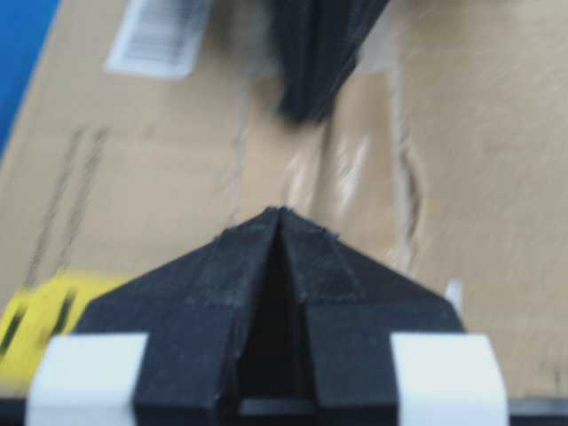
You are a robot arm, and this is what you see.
- distance camera to the surface at <306, 79> (cm): 13.7
- the surface at <67, 270> depth from viewpoint (cm): 13.1
- the surface at <49, 76> depth (from camera) (cm): 15.5
